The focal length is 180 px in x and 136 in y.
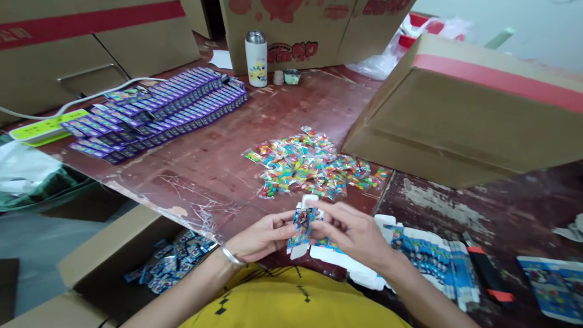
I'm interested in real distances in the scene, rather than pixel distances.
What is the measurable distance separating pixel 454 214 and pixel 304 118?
57.6 cm

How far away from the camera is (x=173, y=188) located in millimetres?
417

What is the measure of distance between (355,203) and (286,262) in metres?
0.239

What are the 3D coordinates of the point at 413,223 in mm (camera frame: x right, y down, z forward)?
(307, 198, 435)

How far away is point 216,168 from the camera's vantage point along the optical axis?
0.460 metres

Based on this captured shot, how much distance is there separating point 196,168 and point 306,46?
2.354 feet

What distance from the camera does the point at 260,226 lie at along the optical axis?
0.959ft

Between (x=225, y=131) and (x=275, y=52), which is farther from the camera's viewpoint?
(x=275, y=52)

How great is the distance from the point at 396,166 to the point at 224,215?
0.494 m

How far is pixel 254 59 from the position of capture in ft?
1.933

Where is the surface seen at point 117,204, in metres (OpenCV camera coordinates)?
(-0.938, 0.293, 0.982)

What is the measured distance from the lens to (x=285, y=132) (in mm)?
569

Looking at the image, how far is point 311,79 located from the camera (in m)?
0.780

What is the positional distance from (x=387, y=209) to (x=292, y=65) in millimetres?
794

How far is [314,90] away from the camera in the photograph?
2.402 feet

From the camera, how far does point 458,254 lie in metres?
0.371

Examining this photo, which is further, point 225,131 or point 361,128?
point 225,131

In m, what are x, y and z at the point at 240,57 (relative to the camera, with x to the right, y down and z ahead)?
(-0.167, -0.466, 0.619)

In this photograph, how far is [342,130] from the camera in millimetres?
621

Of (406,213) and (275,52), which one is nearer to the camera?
(406,213)

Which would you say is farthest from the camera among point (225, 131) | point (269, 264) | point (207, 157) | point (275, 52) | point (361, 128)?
point (275, 52)

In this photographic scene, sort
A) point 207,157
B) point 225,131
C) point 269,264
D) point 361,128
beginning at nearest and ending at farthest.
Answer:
point 269,264, point 361,128, point 207,157, point 225,131

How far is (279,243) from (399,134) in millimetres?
386
